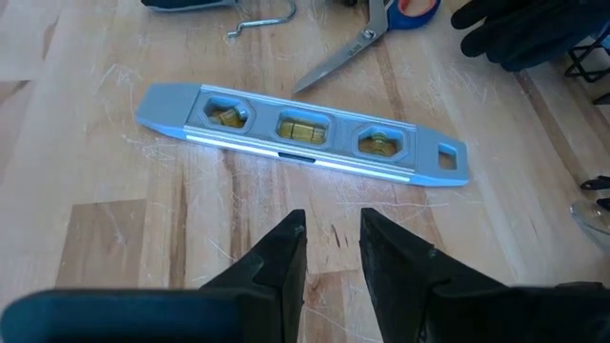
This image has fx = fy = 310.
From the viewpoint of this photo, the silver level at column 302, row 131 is 21 cm away.
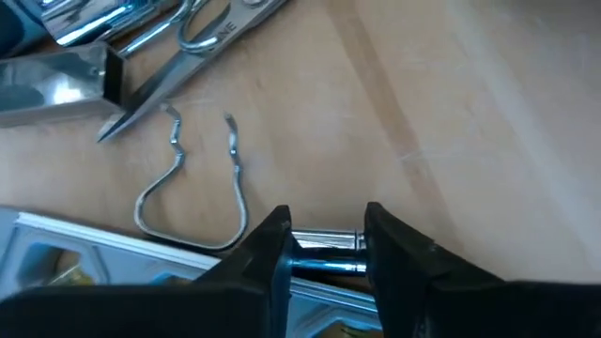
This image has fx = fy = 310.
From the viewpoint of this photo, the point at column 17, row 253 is 11 cm away.
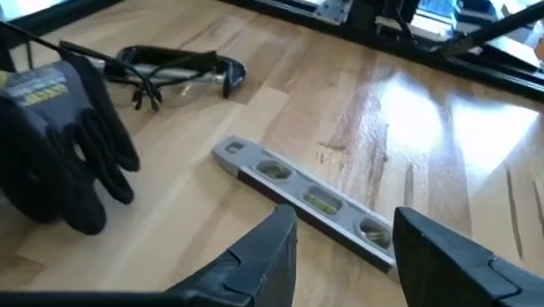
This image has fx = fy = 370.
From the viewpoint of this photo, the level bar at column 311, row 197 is 33 cm away.
